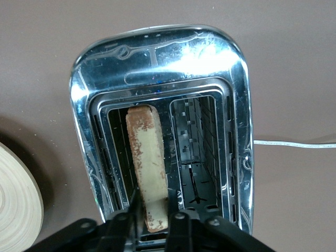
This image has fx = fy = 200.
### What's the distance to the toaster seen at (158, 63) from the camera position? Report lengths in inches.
6.1 inches.

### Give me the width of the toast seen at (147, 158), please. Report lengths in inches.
0.9 inches.

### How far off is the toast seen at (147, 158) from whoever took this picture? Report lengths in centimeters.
14.6 centimeters.

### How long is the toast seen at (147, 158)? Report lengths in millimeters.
95 millimeters.

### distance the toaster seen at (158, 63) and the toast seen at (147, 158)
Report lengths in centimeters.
7.2 centimeters.

